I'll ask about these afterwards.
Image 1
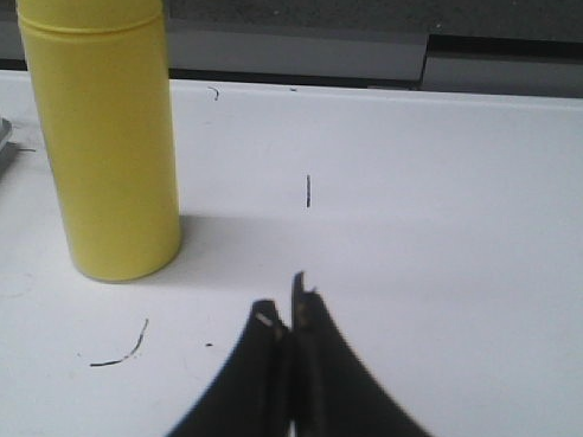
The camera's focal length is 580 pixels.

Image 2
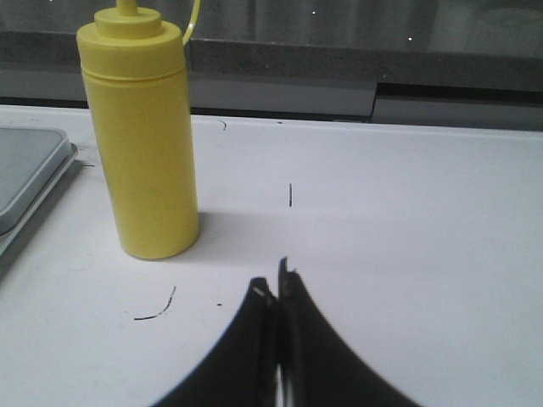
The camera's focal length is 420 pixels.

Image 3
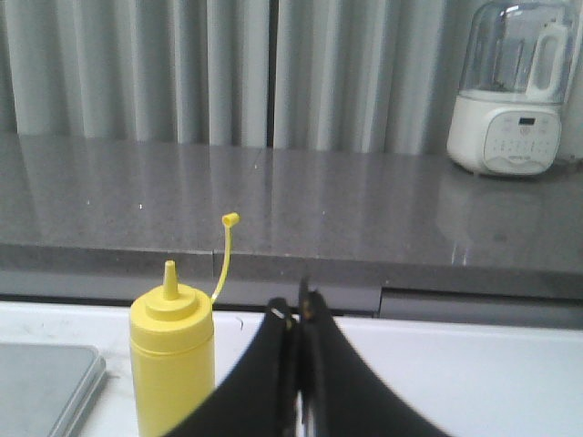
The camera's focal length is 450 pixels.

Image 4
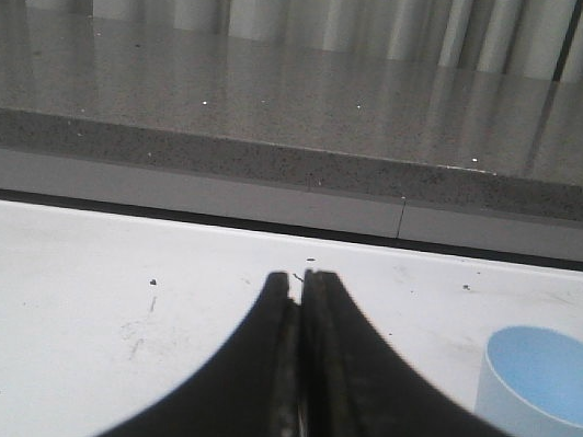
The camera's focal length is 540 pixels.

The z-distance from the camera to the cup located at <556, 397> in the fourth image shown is 30.8 cm.
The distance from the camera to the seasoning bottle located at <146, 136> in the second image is 26.1 cm.
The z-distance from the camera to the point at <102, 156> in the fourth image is 53.6 cm.
